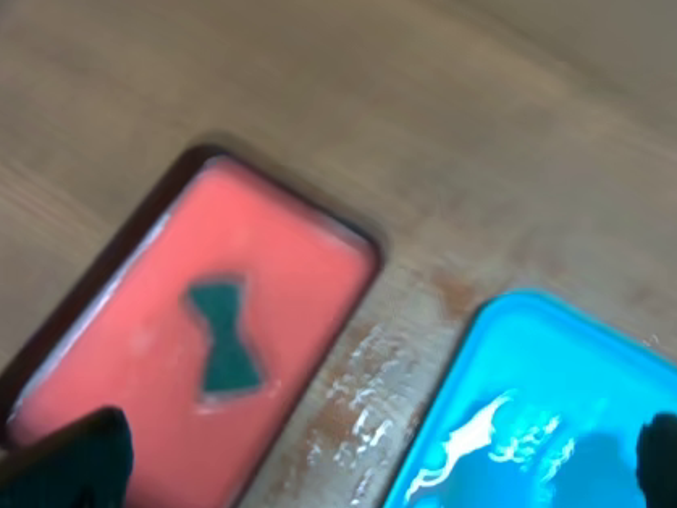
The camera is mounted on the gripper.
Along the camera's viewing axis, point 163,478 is 39.2cm out.
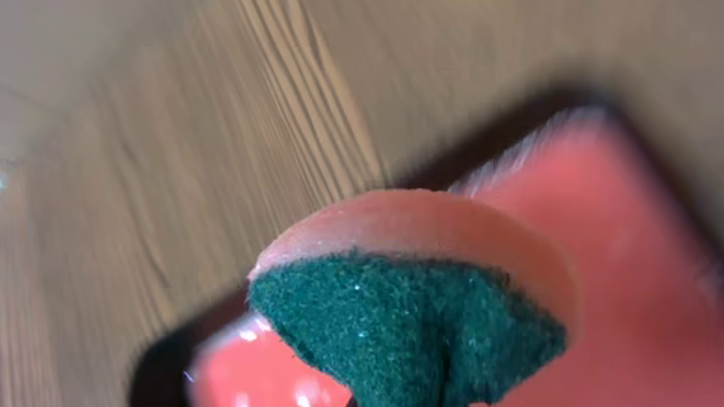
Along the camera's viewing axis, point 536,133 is 21.7cm out.
